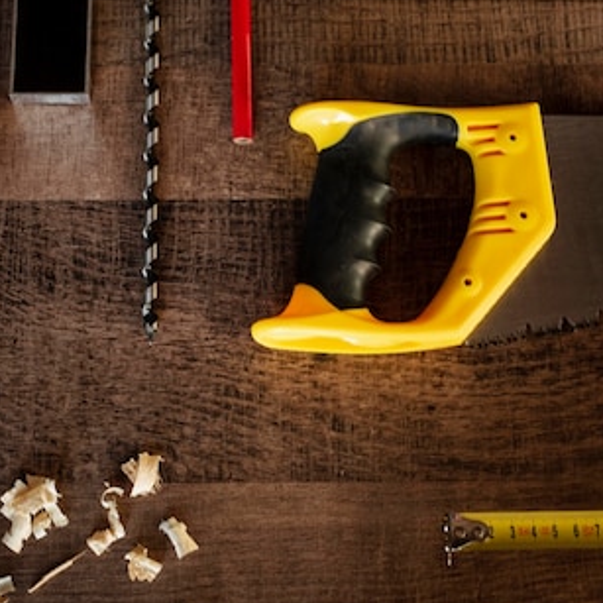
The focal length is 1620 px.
Q: Planning a pinch grasp: is the wood shaving seen at 32,509 narrower than the 8 centimeters finger gap? (Y/N)
A: Y
Q: How wide does the yellow saw handle seen at 366,224 measure?
A: 12.6 centimeters
Q: Verify: width of the black rubber grip seen at 360,203 > 8 centimeters? (Y/N)
A: N
